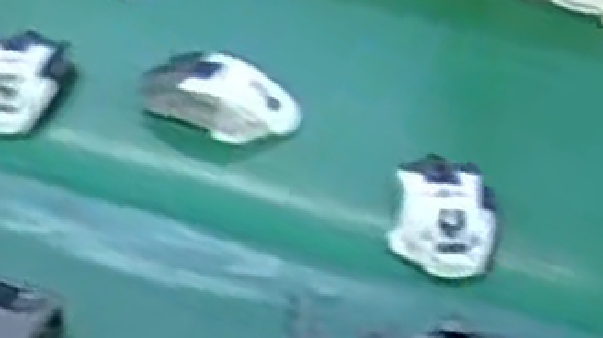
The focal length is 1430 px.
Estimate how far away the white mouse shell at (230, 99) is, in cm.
105.6
